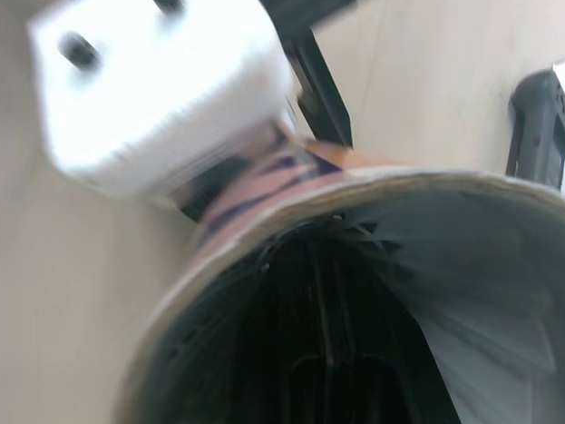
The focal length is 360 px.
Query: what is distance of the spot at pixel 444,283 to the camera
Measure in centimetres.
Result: 8.2 cm.
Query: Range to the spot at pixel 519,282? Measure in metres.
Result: 0.068 m, roughly.
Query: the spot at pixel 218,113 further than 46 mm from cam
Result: yes
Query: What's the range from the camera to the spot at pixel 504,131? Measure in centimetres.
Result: Approximately 37.0 cm.
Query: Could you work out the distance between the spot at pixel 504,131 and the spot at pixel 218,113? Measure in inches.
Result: That's roughly 15.5 in.
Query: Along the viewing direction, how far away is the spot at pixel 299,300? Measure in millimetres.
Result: The camera is 67 mm from the spot at pixel 299,300.
